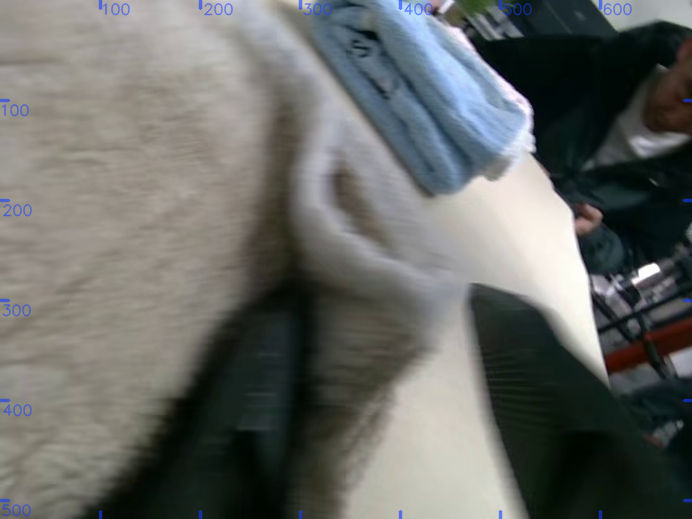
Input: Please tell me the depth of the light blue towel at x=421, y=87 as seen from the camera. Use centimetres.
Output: Approximately 25.1 centimeters
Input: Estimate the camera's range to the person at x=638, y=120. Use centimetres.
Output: Approximately 88.5 centimeters
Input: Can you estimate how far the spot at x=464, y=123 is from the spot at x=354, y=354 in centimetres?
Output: Approximately 20.9 centimeters
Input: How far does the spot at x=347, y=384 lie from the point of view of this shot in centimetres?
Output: Approximately 8.0 centimeters
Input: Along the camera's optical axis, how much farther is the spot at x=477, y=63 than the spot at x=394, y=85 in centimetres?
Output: Approximately 4.1 centimeters
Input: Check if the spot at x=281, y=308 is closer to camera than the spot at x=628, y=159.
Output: Yes
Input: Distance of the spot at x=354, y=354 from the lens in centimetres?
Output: Approximately 8.0 centimeters
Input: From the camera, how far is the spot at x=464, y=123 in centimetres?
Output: Approximately 25.0 centimeters
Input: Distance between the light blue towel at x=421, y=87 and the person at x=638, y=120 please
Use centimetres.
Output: Approximately 87.9 centimeters
